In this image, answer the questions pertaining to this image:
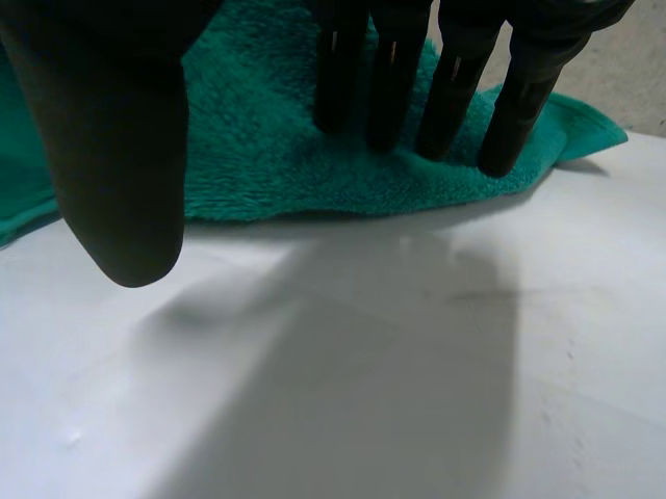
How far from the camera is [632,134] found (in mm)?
521

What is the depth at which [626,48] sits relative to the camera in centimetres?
50.0

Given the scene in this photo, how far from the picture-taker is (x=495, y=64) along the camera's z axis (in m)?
0.562

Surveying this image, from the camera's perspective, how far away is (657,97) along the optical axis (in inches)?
20.00

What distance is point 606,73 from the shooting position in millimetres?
518

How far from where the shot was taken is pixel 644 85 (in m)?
0.508

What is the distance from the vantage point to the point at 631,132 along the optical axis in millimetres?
527

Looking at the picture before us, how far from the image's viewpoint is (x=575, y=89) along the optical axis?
0.539 m
